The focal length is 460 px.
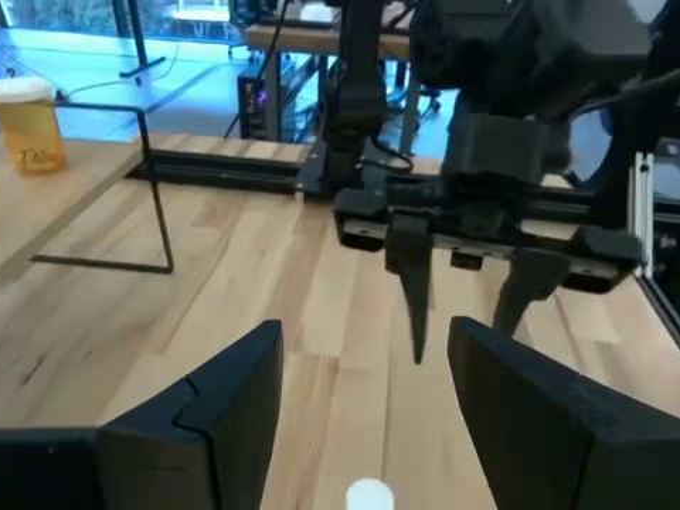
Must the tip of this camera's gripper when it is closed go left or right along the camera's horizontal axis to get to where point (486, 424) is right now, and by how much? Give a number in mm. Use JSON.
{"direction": "right", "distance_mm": 22}

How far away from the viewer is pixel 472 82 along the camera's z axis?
0.342 metres

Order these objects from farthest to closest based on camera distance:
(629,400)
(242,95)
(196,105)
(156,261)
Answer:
(196,105) > (242,95) > (156,261) > (629,400)

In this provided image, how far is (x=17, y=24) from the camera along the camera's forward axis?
4246 millimetres

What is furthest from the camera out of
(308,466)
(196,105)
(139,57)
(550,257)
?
(139,57)

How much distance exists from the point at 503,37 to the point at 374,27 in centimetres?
26.3

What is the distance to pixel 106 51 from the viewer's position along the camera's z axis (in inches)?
164.88

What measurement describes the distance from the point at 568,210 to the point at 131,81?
3950 mm

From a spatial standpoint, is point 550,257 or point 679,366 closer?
point 550,257

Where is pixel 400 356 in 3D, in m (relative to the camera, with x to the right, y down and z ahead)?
(0.055, 0.093, 0.422)

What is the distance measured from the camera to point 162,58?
424.4cm

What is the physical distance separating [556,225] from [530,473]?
629mm

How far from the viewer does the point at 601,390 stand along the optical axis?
7.0 cm

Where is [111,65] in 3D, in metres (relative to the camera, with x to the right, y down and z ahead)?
(-1.994, -1.645, 3.907)

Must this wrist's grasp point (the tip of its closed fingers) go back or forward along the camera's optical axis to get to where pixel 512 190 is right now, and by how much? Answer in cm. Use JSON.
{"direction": "forward", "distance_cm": 16.5}

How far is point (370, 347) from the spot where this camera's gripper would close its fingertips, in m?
0.327

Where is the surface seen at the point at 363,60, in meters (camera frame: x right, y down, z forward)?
(0.027, -0.231, 0.546)

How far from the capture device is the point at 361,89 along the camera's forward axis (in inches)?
22.19

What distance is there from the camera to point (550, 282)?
272 millimetres

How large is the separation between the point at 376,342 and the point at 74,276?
334 mm

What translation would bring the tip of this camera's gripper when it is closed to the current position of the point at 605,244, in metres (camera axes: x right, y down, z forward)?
(0.147, -0.026, 0.160)

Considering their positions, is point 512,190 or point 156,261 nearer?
point 512,190

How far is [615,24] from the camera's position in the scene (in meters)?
0.252

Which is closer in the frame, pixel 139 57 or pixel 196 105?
pixel 196 105

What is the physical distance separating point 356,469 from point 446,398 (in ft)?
0.337

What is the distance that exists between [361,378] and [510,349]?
0.323m

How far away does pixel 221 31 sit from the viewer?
416.7cm
